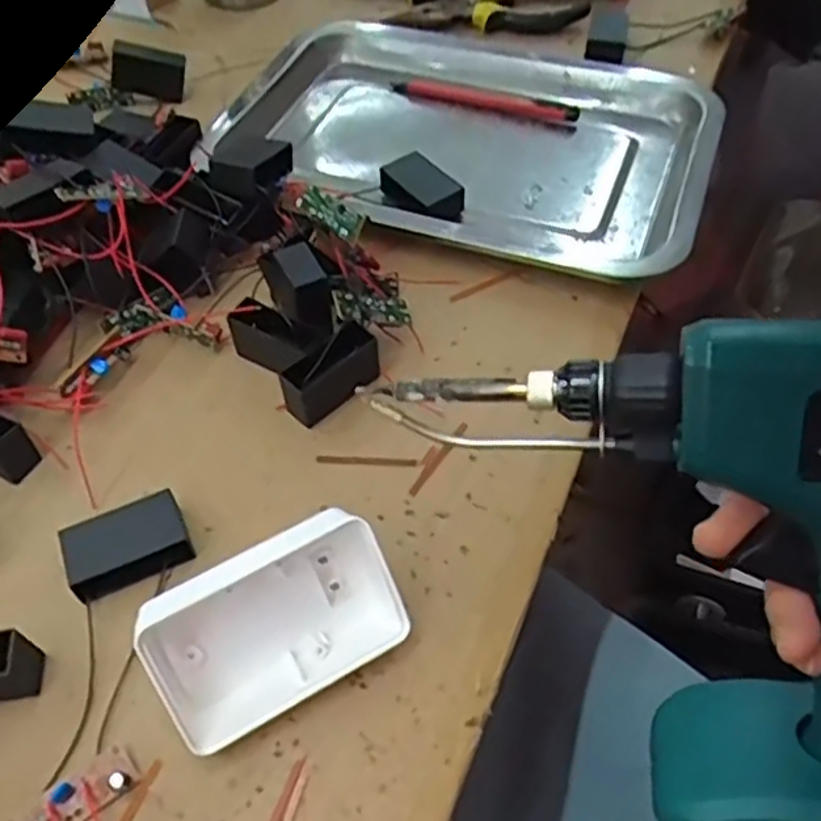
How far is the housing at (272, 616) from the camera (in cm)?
28.9
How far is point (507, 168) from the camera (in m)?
0.49
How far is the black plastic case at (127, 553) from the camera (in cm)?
33.0
